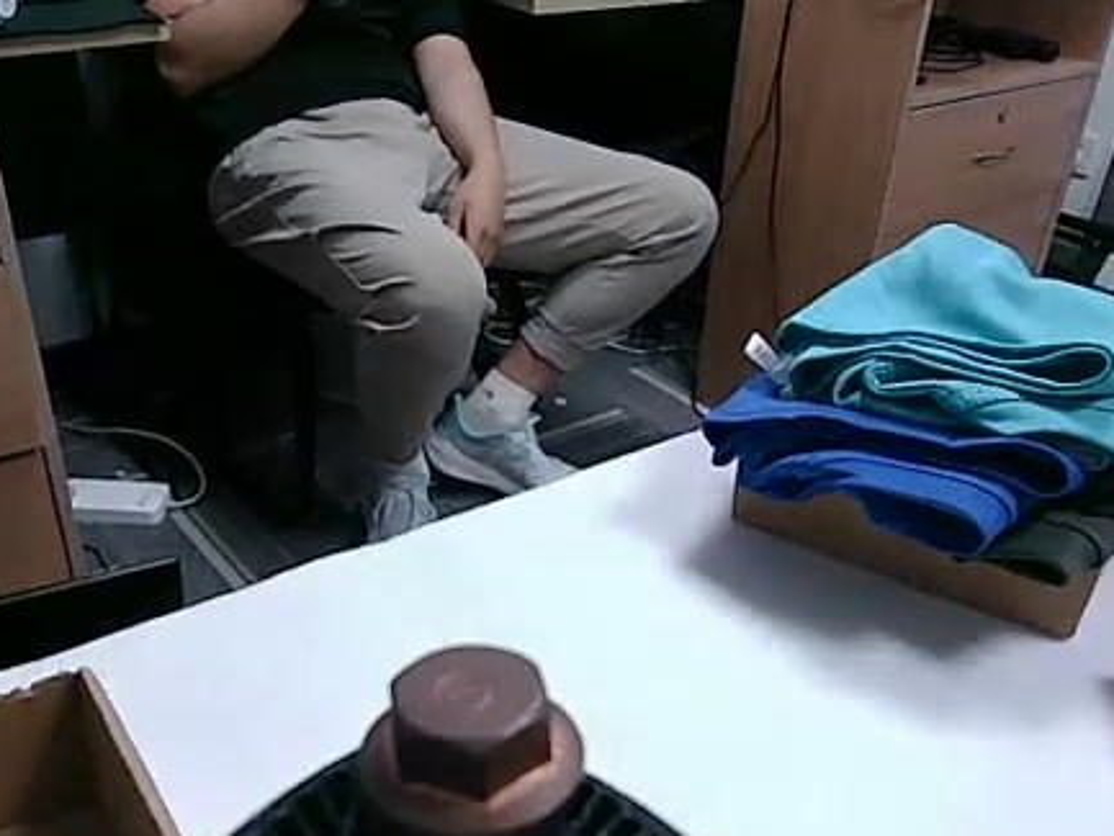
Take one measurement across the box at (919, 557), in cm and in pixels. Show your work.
True span ≈ 14.6 cm
Opposite edges: (736, 502), (1084, 607)
Apparent span = sqrt((1084 - 736)^2 + (607 - 502)^2) = 363 px
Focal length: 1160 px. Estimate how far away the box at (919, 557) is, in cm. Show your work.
Depth = focal length * true span / apparent span = 1160 * 14.6 / 363 = 46.7 cm
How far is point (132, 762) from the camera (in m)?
0.323
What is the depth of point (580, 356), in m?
1.843
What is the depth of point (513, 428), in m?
1.861
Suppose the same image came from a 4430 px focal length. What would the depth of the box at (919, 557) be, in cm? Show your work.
Depth = focal length * true span / apparent span = 4430 * 14.6 / 363 = 178.2 cm
